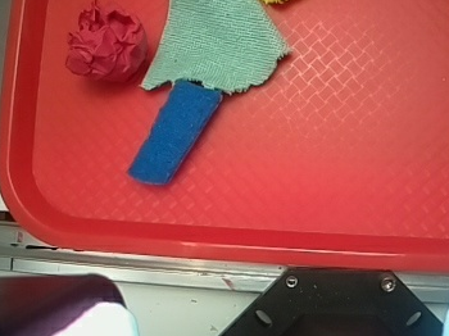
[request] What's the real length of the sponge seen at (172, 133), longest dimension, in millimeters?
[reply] 70 mm.
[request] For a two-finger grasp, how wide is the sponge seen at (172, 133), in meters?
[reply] 0.029 m.
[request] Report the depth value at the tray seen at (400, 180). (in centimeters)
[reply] 27.7 cm.
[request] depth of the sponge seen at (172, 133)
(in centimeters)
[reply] 26.3 cm.
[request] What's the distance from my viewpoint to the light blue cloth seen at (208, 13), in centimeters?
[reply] 28.1 cm.
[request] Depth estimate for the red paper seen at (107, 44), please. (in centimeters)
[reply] 25.3 cm.
